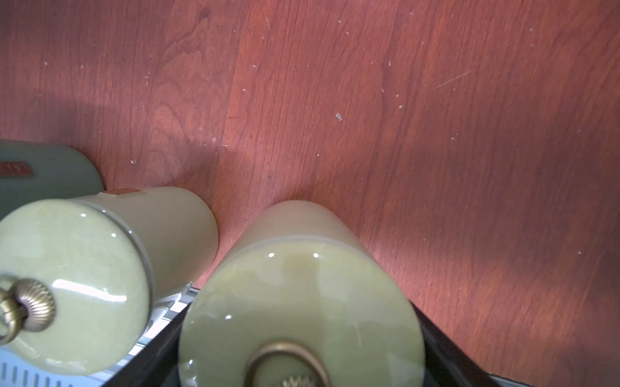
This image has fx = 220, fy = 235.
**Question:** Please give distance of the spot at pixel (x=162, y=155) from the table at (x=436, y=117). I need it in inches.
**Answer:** Approx. 8.4in

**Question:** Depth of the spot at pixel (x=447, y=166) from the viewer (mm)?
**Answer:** Approx. 164mm

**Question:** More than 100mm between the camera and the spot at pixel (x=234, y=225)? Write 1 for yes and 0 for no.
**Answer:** 1

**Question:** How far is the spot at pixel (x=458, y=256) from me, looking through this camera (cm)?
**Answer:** Approx. 17.0cm

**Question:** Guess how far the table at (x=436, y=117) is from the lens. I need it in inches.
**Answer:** Approx. 6.3in

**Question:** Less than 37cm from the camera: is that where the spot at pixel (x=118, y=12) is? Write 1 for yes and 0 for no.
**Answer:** 1

